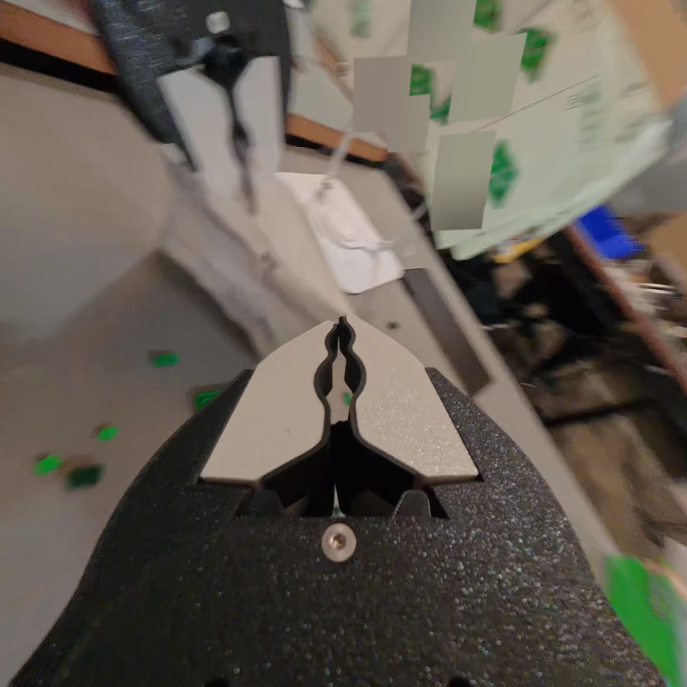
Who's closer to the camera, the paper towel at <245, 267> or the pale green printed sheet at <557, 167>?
the paper towel
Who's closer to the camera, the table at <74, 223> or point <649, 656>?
the table at <74, 223>
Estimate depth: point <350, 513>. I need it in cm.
26.9 cm
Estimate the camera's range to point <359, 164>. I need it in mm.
629 mm
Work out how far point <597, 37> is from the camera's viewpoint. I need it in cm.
25.1 cm
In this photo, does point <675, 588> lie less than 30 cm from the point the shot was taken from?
no
